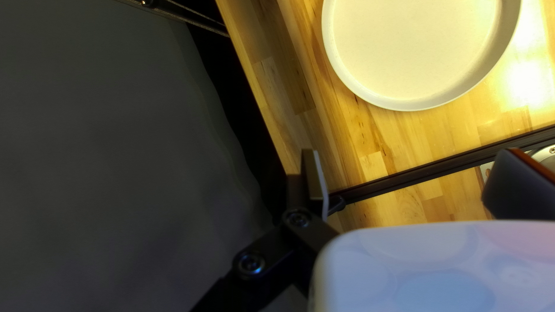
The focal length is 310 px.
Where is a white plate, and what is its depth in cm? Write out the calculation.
Position in the image: (415, 49)
Endpoints: (327, 55), (501, 55)
Size in the image = 501 − 327 = 174 px
True size ≈ 22.5 cm
Distance from the camera = focal length × true size ÷ size in the image = 310 × 22.5 ÷ 174 = 40.1 cm
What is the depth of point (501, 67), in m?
0.425
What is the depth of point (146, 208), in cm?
40.2
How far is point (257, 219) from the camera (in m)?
0.627
